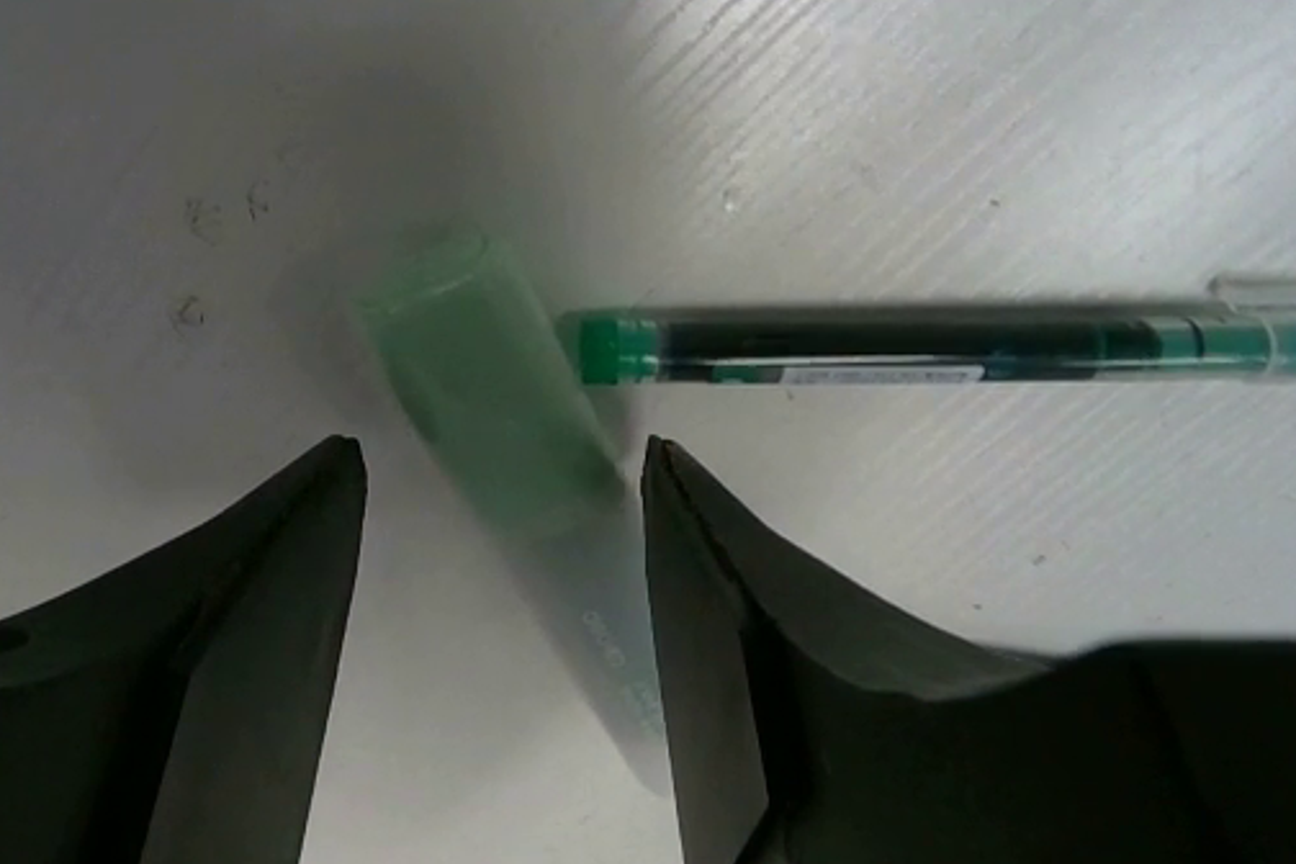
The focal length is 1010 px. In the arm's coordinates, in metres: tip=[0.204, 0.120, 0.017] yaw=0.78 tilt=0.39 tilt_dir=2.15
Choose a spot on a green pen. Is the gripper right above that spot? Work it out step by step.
Green pen: at (1258, 330)
Going straight down, the gripper lands at: (500, 459)
Offset right in the image ≈ 0.114 m
Offset up in the image ≈ 0.017 m
Image right, in the arm's axes = (cos(yaw), sin(yaw)) = (cos(0.78), sin(0.78)) = (0.711, 0.703)
Image up, in the arm's axes = (-sin(yaw), cos(yaw)) = (-0.703, 0.711)
Move = offset right · image right + offset up · image up = 0.114 · (0.711, 0.703) + 0.017 · (-0.703, 0.711) = (0.069, 0.092) m
Target = tip + move = (0.204, 0.120) + (0.069, 0.092) = (0.273, 0.212) m
Distance to move = √(0.069² + 0.092²) = 0.115 m
Lined up (within 0.02 m)? 0.115 ≥ 0.02, so no
